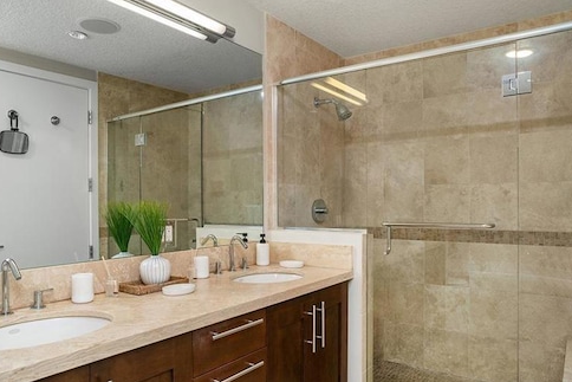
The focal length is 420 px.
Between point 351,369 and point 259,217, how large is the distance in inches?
40.8

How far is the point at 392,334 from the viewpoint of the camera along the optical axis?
101 inches

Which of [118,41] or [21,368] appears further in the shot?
[118,41]

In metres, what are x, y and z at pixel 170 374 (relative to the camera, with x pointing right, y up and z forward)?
(-0.35, -0.56, 1.26)

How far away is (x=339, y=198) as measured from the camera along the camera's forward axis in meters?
3.18

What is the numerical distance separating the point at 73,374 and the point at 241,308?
612mm

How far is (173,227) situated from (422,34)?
7.35ft

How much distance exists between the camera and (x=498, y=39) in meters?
2.11

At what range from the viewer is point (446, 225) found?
2.89 m

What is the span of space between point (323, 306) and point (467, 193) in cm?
144

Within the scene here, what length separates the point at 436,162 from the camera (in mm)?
2945

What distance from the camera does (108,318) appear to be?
1.37 meters

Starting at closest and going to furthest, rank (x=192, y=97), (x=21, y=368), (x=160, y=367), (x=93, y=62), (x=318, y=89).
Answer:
(x=21, y=368) < (x=160, y=367) < (x=93, y=62) < (x=192, y=97) < (x=318, y=89)

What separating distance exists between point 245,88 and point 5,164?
142cm

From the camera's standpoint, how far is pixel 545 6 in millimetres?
2628

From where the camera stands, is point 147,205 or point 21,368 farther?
point 147,205

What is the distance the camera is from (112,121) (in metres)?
1.83

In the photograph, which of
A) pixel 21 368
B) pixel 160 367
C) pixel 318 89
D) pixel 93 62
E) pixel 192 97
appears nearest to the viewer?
pixel 21 368

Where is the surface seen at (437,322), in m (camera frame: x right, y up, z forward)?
(1.04, -0.90, 2.83)

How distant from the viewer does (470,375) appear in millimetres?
2552

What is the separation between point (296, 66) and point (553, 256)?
2.05 m

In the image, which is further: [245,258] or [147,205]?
[245,258]

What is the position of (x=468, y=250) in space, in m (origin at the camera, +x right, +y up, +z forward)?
(1.23, -0.40, 2.80)
